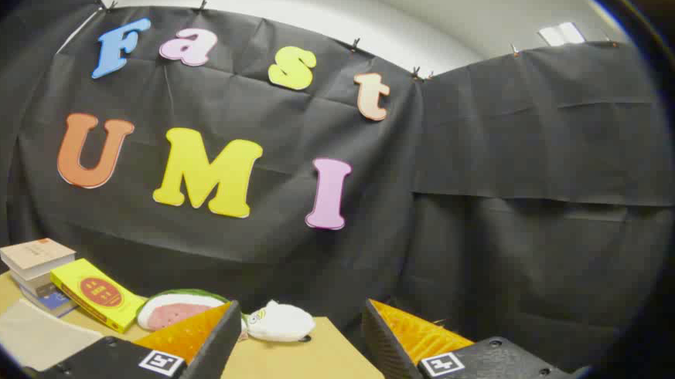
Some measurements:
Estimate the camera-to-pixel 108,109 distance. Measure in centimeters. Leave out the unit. 62.1
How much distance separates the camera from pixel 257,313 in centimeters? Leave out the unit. 57.5
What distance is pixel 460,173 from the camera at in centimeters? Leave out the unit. 97.6
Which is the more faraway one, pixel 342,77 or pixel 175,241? pixel 342,77
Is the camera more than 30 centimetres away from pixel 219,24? yes
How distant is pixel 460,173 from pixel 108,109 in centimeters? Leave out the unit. 150.8
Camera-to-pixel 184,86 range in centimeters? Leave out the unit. 76.8
